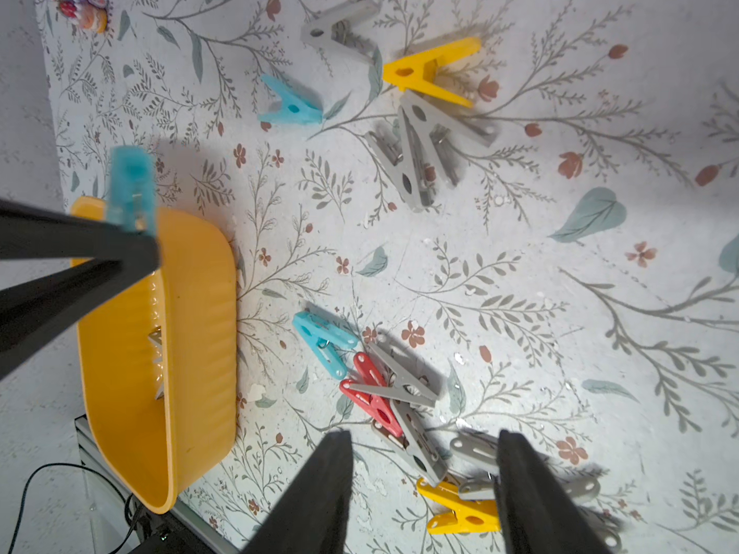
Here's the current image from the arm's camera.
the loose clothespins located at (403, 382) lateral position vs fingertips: Left: 13 millimeters.
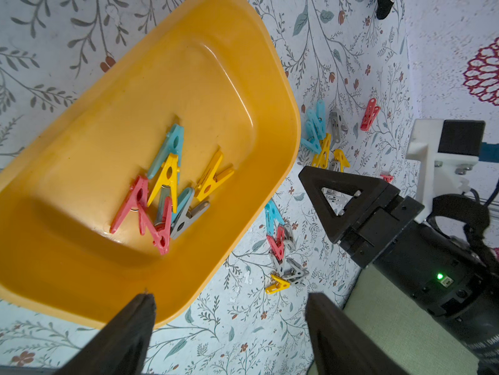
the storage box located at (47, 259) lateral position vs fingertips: Left: 137 millimeters.
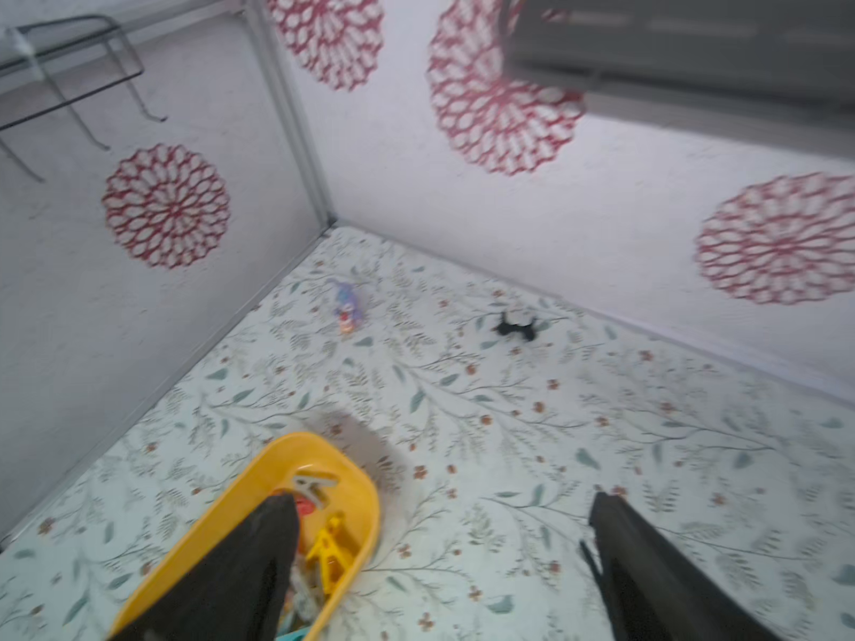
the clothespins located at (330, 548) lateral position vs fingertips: Left: 123 millimeters.
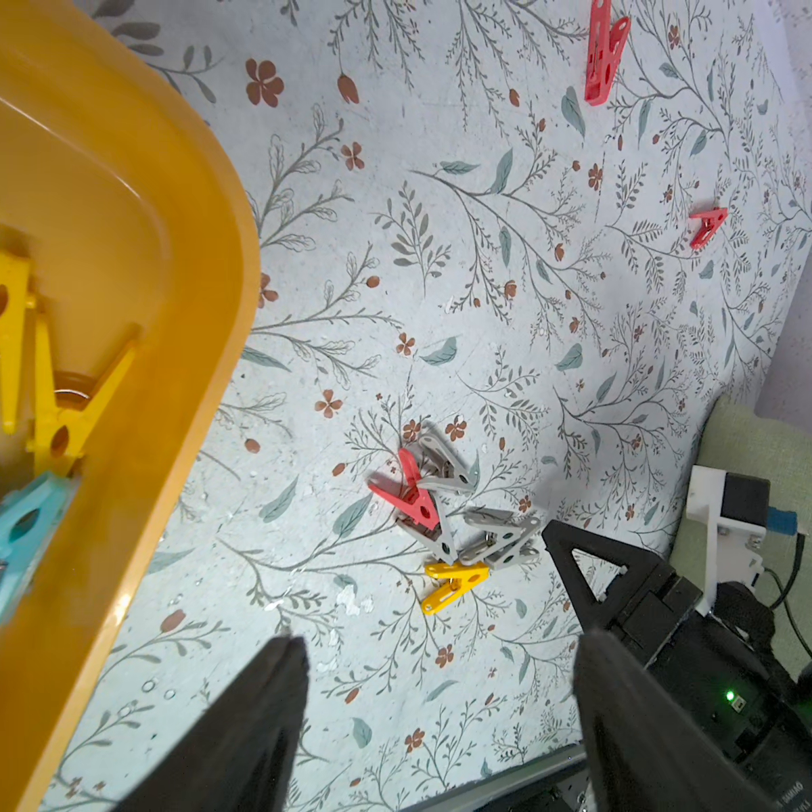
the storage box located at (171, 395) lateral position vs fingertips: Left: 96 millimeters.
